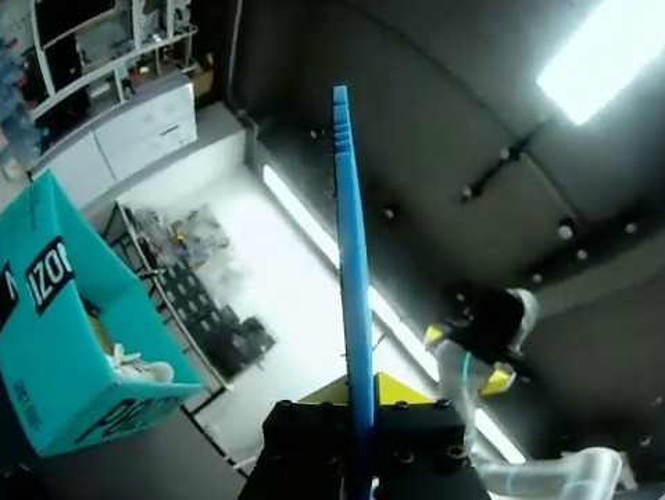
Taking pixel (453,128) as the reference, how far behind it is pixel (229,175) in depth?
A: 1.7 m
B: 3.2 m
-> A: 1.7 m
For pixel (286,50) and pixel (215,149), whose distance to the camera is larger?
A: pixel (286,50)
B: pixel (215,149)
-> B: pixel (215,149)
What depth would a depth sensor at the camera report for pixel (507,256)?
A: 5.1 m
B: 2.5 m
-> B: 2.5 m
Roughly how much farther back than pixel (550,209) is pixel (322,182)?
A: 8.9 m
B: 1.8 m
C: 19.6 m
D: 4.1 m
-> B: 1.8 m
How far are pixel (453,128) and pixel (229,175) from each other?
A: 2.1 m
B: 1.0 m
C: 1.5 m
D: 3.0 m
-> D: 3.0 m
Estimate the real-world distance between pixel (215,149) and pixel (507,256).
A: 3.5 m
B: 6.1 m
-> A: 3.5 m
